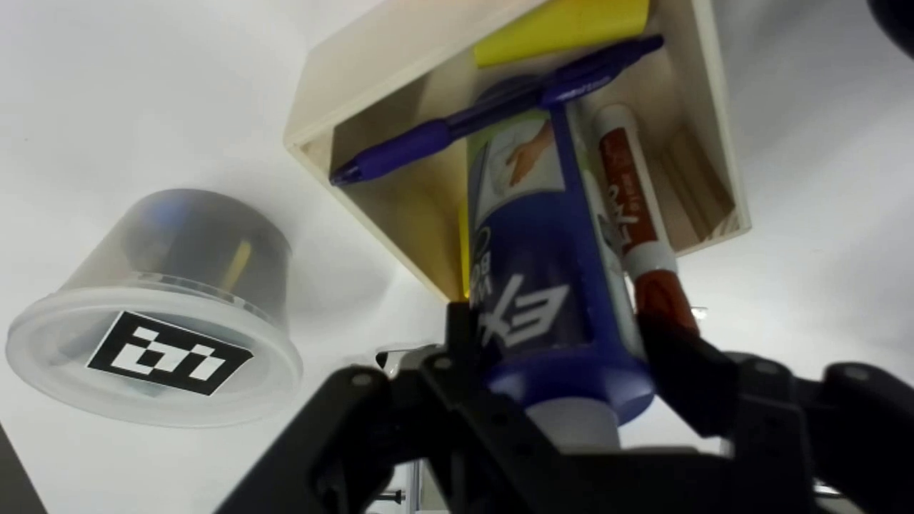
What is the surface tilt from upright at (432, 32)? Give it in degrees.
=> 1°.
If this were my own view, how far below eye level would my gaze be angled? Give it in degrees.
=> 43°.
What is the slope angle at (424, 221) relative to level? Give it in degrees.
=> 85°.
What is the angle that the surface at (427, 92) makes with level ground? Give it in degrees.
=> 6°.
